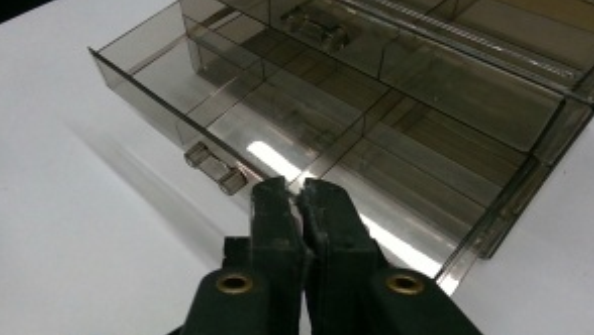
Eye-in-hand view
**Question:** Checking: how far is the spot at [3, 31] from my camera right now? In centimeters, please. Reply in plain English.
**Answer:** From the lens, the spot at [3, 31] is about 36.9 cm away.

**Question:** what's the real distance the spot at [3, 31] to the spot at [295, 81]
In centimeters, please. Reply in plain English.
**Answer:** The spot at [3, 31] and the spot at [295, 81] sit about 29.5 cm from each other.

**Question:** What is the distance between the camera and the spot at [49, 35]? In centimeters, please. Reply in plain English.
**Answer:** Seen from the camera, the spot at [49, 35] lies at a depth of 36.3 cm.

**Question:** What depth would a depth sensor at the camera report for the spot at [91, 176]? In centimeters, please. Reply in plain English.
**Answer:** Measured from the camera, the spot at [91, 176] is 26.2 cm away.

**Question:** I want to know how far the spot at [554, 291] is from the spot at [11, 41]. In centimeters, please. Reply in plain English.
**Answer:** The spot at [11, 41] lies at a distance from the spot at [554, 291] of about 42.7 cm.

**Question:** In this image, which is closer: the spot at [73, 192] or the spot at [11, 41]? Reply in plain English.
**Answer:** Of the spot at [73, 192] and the spot at [11, 41], nearest the camera position is the spot at [73, 192].

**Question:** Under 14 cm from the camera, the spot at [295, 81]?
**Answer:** No.

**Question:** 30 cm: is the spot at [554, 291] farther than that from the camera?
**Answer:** No.

